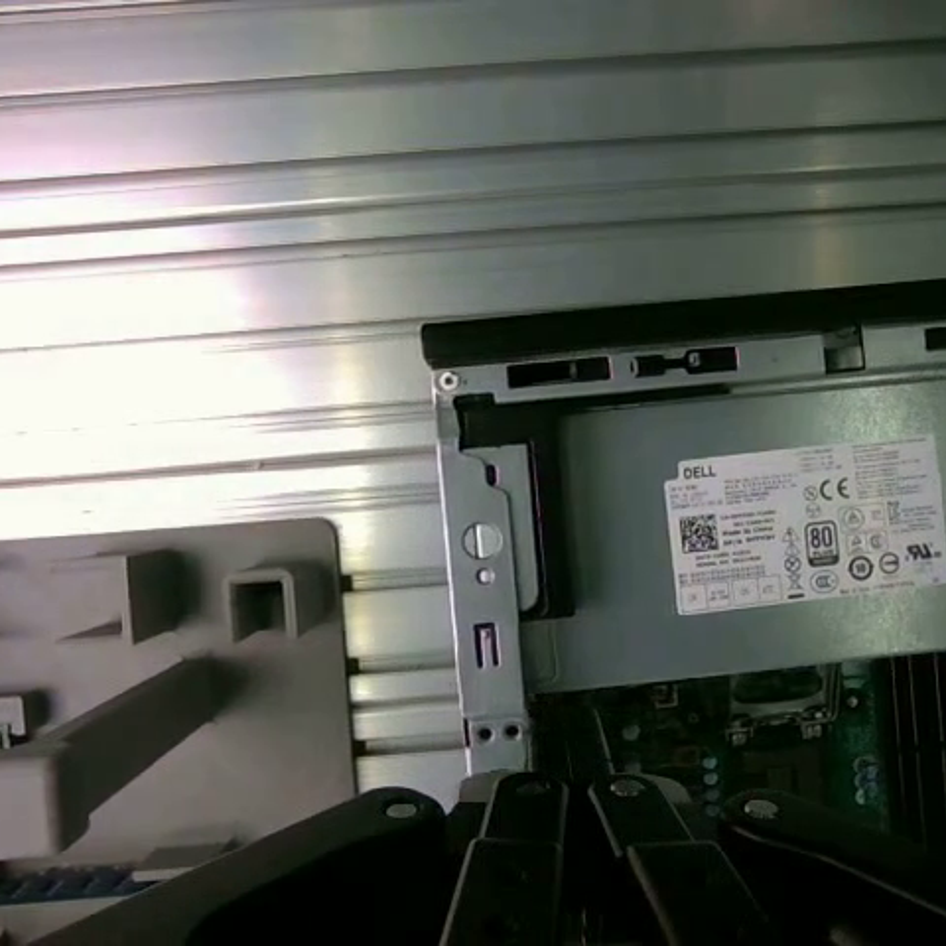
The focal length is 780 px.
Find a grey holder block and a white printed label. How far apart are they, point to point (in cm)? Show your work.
Grey holder block: pixel (270, 596), depth ≈ 35.5 cm
White printed label: pixel (810, 523), depth ≈ 21.6 cm
Gap in the image plane ≈ 19.9 cm
Depth gap = 35.5 - 21.6 = 13.9 cm
Straight-line distance = sqrt(gap in the image plane^2 + depth gap^2) = sqrt(19.9^2 + 13.9^2) = 24.3 cm
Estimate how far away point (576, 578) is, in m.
0.21
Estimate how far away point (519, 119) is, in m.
0.37
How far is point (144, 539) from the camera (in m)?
0.37
